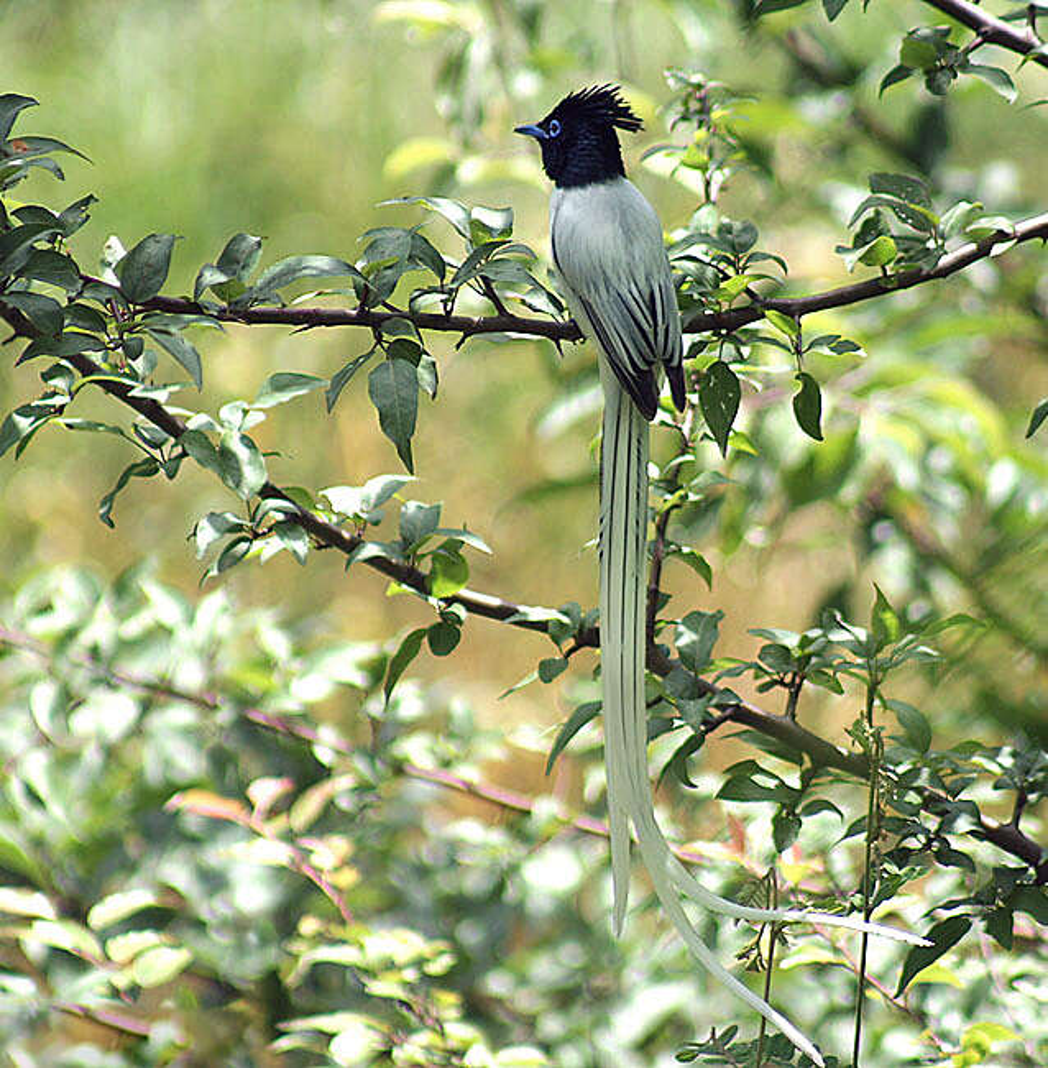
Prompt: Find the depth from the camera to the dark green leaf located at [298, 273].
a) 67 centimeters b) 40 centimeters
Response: a

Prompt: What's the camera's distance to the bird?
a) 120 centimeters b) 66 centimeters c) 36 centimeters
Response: b

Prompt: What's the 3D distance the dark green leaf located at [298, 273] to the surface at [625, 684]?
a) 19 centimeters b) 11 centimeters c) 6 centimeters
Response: a

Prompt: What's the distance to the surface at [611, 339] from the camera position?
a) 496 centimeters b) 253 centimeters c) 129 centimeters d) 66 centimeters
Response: d

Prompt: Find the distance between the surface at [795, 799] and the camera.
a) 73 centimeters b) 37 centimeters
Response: a

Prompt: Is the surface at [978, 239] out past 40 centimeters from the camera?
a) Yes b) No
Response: a

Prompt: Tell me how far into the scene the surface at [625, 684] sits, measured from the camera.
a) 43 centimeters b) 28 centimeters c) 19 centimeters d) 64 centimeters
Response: d

